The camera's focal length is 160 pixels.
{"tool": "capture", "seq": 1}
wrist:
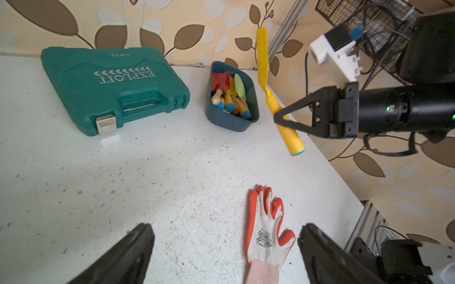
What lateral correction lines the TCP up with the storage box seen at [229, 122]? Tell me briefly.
That's 0.007 m right.

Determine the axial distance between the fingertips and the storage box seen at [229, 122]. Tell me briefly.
0.367 m forward.

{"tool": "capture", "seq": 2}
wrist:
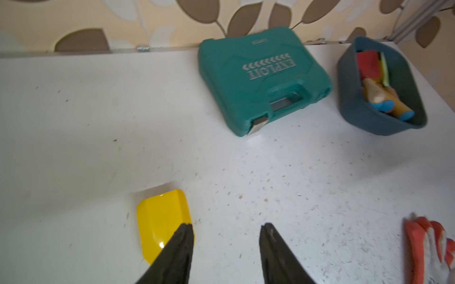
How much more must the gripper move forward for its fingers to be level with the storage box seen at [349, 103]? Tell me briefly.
0.293 m along the approach axis.

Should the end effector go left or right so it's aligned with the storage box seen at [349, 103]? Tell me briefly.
The storage box seen at [349, 103]? right.

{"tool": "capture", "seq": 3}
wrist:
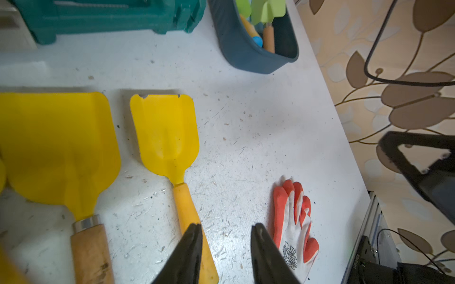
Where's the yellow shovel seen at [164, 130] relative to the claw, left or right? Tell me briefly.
From what I can see, left.

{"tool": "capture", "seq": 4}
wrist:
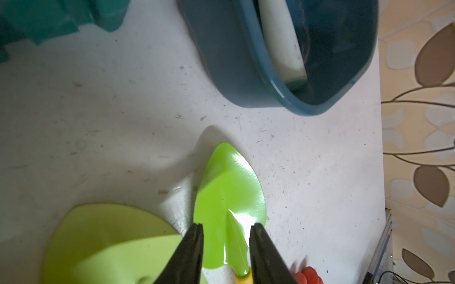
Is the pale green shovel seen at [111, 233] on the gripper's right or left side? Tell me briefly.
Confirmed: left.

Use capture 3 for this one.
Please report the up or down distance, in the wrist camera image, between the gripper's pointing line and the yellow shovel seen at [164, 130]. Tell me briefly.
0.015 m up in the tool frame.

